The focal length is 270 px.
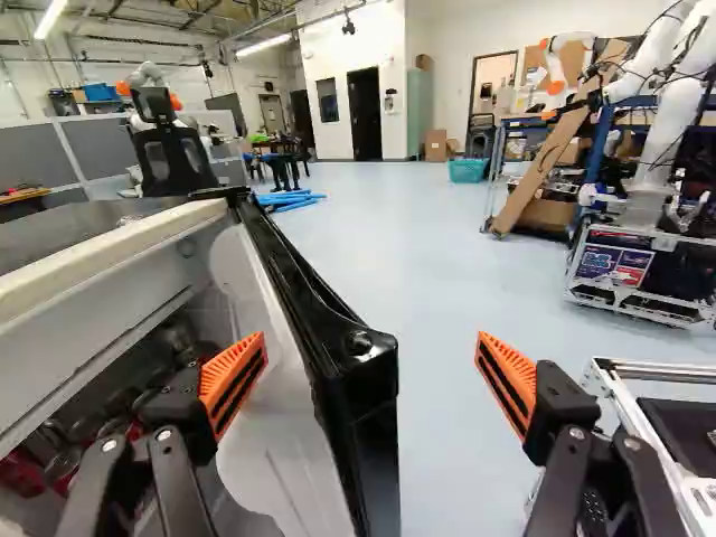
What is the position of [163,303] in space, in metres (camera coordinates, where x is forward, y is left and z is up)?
(0.431, 0.334, -0.038)

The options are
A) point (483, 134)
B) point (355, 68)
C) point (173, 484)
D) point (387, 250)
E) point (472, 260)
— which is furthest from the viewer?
point (355, 68)

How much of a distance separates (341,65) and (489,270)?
675.7 cm

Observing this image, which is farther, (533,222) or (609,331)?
(533,222)

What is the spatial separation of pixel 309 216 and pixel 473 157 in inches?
121.57

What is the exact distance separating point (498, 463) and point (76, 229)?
1043mm

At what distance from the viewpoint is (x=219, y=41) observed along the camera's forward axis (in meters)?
6.16

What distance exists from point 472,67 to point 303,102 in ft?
13.94

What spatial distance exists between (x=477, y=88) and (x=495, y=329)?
20.351ft

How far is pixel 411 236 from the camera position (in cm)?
239.0

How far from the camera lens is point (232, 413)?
0.14 meters

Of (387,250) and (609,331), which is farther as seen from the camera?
(387,250)

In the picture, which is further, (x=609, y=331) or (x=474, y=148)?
(x=474, y=148)

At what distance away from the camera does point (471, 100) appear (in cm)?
564.0

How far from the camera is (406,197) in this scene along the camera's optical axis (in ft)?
11.85

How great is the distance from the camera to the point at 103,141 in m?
2.32

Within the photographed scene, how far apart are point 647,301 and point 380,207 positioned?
2.55 m

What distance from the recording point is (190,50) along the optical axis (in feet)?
20.34

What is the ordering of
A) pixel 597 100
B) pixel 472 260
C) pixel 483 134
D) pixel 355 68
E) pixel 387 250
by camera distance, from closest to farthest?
pixel 597 100
pixel 472 260
pixel 387 250
pixel 483 134
pixel 355 68

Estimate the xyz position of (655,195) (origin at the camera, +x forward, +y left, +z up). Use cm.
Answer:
(114.2, -125.9, 37.5)

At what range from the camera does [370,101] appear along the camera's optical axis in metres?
6.26

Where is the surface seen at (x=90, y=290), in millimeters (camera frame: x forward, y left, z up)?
(320, 343, -12)

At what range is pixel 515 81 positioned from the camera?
514.3 centimetres
